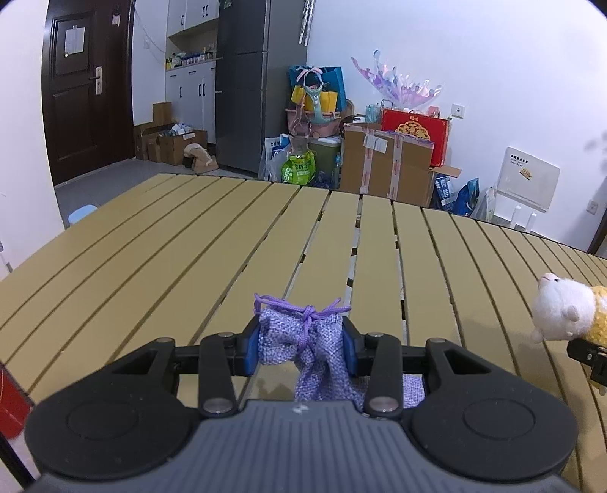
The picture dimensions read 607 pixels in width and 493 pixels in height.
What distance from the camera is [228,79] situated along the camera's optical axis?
6.115ft

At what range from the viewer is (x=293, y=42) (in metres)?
1.76

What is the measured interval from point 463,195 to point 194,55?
2.87m

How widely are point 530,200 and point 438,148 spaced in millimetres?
852

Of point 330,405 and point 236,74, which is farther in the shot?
point 236,74

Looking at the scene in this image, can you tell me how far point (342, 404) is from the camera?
0.06 metres

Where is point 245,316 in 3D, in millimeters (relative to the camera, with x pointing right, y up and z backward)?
(-53, -58, -255)

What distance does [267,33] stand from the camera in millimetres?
1537

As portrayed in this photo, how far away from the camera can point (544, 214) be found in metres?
1.43

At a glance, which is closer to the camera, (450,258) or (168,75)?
(450,258)

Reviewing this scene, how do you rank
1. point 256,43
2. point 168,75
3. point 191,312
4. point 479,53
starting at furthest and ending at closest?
point 168,75 > point 256,43 > point 479,53 > point 191,312

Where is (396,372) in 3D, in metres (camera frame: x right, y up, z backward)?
(0.028, -0.035, -0.074)

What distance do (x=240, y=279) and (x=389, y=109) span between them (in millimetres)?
1560

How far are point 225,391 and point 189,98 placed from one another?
3.21 meters

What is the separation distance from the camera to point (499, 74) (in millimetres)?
1251

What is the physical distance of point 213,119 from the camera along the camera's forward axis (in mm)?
2467

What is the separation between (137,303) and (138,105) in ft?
10.95

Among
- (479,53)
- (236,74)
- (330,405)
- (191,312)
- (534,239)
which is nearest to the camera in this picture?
(330,405)

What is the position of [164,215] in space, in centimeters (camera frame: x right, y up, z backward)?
(-22.5, 6.1, -42.5)

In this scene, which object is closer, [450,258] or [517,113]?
[450,258]

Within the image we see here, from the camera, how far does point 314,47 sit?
189.8 cm

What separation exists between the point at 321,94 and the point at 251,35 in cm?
70.8

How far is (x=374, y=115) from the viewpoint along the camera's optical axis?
1666mm
